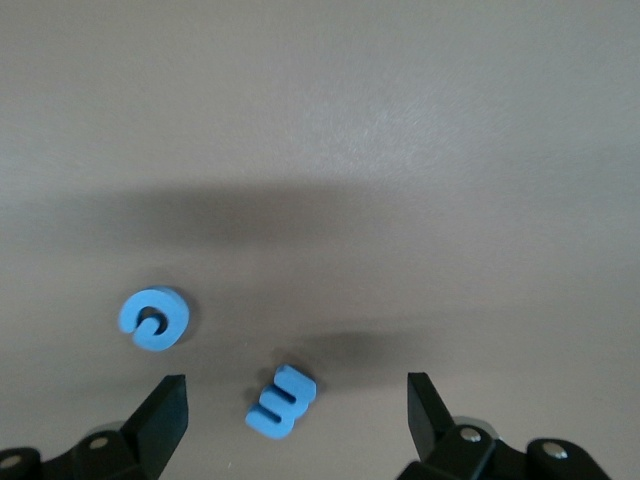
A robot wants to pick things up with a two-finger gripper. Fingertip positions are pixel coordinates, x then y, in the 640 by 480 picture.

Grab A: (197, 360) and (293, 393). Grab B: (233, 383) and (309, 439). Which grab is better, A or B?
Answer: B

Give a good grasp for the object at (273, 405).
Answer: [[245, 377], [317, 422]]

